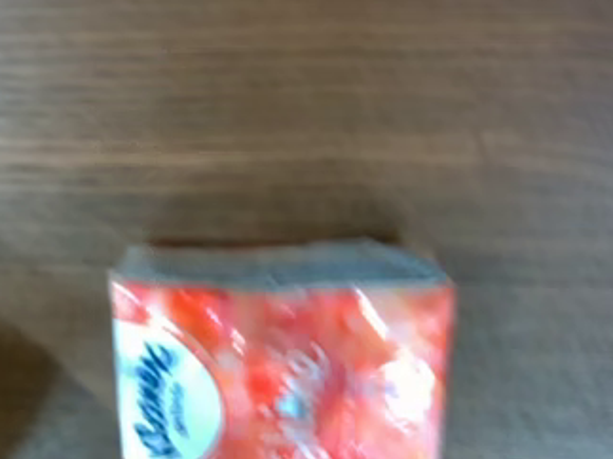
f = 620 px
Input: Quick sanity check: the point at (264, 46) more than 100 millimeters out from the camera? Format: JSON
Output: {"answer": true}
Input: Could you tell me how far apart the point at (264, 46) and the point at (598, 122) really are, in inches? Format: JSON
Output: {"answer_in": 3.1}
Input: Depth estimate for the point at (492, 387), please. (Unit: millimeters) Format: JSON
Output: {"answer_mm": 170}
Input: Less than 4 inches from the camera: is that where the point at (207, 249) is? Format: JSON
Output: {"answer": false}
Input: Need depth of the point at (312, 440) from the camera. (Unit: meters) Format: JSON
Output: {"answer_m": 0.133}
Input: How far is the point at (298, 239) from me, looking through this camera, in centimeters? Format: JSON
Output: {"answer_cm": 15.7}
